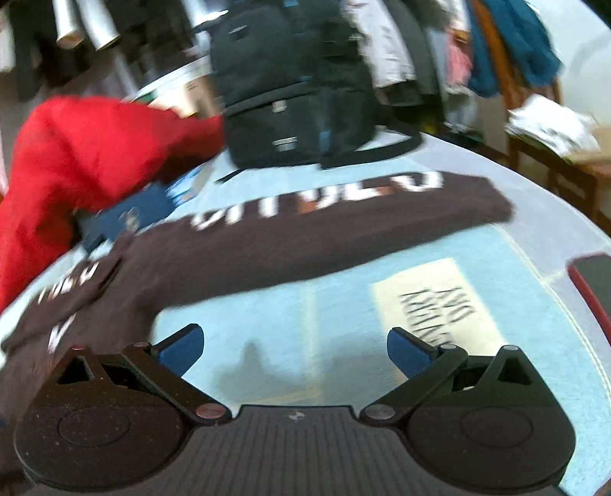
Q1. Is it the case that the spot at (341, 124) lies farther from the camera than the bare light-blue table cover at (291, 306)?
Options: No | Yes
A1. Yes

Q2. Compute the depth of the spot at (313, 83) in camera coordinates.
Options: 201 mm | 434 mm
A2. 434 mm

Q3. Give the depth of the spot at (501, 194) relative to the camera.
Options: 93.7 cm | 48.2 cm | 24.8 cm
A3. 24.8 cm

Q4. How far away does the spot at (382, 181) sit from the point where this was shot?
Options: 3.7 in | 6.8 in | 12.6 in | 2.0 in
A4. 12.6 in

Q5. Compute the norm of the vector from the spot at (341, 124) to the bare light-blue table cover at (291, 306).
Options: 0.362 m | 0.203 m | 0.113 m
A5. 0.362 m

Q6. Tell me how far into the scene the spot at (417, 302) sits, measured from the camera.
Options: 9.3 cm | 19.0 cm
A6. 19.0 cm

